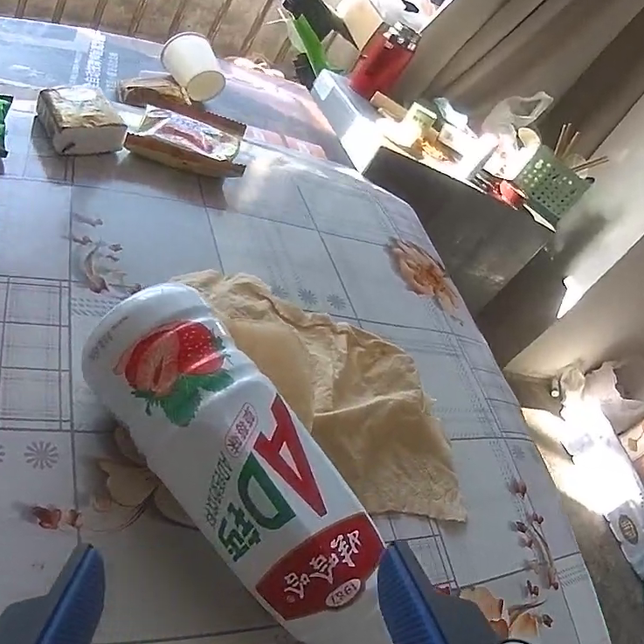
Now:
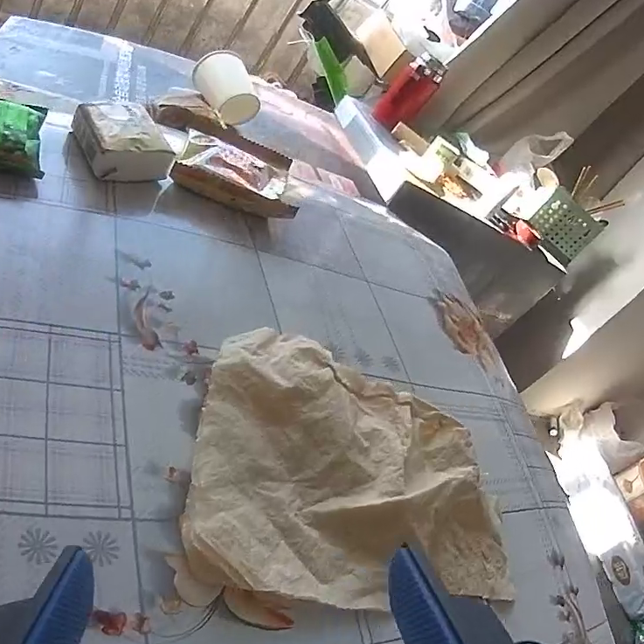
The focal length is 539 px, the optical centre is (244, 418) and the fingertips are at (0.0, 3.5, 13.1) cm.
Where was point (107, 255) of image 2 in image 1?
[63, 217]
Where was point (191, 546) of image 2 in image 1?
[127, 456]
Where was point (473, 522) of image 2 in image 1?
[418, 445]
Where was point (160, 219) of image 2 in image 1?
[117, 185]
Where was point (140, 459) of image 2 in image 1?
[81, 381]
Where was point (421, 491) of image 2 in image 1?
[350, 408]
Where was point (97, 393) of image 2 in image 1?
[47, 329]
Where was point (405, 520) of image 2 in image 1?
[334, 434]
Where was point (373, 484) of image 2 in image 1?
[308, 405]
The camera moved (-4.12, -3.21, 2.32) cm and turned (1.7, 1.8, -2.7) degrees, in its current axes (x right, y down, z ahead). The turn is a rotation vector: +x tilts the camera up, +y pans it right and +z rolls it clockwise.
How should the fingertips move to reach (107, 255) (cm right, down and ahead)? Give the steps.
Same point in image 1: (63, 217)
Lens distortion: too large to triangulate
Depth ≈ 29.1 cm
Right of the camera ≈ -7.8 cm
Down from the camera ≈ -9.3 cm
Offset = (right, down, depth) - fingertips = (-7.8, -9.3, 29.1) - (0.0, 3.5, 13.1) = (-7.8, -12.8, 16.0) cm
Between the fingers? no
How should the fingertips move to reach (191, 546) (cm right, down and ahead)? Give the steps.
Same point in image 1: (127, 456)
Lens distortion: small
With the camera's turn undone = (127, 456) rotated by (-1.7, -1.8, 2.7) degrees = (107, 466)
Disparity in x = 107 - 191 = -84 px
Pixels from centre = 107 - 244 = -137 px
Depth = (focal length × move right - pixels from centre × move ahead) / disparity = (539 × (-4.12) - (-137) × 2.32) / (-84) = (-2220.68 - (-317.84)) / (-84) = -1902.84 / (-84) = 22.7 cm
Right of the camera ≈ -2.3 cm
Down from the camera ≈ 5.5 cm
Offset = (right, down, depth) - fingertips = (-2.3, 5.5, 22.7) - (0.0, 3.5, 13.1) = (-2.3, 2.0, 9.6) cm
Between the fingers? no
